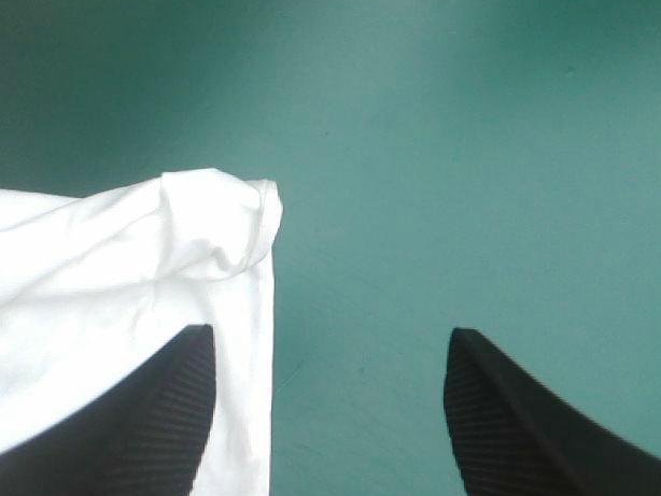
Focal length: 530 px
Prompt: I'd like the distance from the camera to the point at [113, 275]. Give it in mm. Answer in JSON.
Response: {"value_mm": 289}

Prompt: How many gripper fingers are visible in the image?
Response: Two gripper fingers

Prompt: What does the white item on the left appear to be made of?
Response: The white item appears to be made of soft fabric.

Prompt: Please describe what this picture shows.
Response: A folded white cloth lies on a plain green surface, with two dark gripper fingers visible at the bottom of the view.

